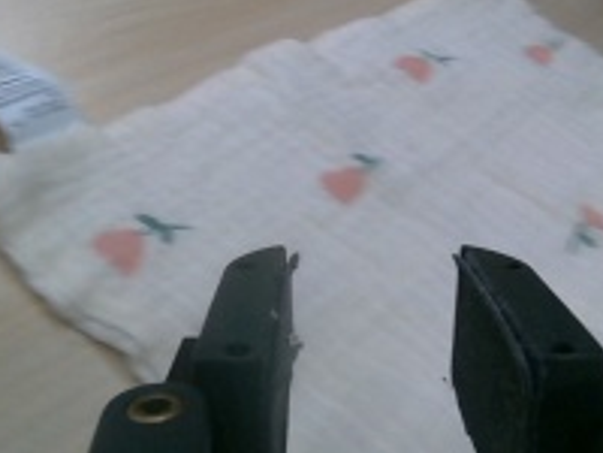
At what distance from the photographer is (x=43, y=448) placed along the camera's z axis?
0.497ft

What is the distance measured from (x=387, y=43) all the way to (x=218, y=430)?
24.3 centimetres

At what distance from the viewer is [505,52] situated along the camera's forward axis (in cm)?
30.5

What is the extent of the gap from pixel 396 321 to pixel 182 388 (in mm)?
130

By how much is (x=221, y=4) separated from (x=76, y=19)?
0.198ft

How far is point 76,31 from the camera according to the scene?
0.251 meters

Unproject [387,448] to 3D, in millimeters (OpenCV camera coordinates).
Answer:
(23, 58, 169)

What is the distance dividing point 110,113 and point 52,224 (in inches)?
2.05

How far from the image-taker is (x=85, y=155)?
0.212m

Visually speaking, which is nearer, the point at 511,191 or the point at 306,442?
the point at 306,442

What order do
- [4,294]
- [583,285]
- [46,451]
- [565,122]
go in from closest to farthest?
1. [46,451]
2. [4,294]
3. [583,285]
4. [565,122]

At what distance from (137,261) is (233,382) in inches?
4.88

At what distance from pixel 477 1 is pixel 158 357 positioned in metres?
0.250

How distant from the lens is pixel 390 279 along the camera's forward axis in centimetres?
20.5

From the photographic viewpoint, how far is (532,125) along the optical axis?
0.895ft

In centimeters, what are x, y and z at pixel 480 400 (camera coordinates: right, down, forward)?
(2.4, 2.3, 8.6)

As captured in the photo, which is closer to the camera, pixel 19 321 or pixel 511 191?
pixel 19 321

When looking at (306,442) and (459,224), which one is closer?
(306,442)

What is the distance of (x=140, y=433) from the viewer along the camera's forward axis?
0.065 metres

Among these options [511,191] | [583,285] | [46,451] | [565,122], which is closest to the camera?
[46,451]

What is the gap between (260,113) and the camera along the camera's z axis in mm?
243

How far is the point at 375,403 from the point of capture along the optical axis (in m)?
0.176

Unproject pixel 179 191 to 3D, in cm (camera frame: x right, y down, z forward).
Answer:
(-3.9, -1.1, 21.0)
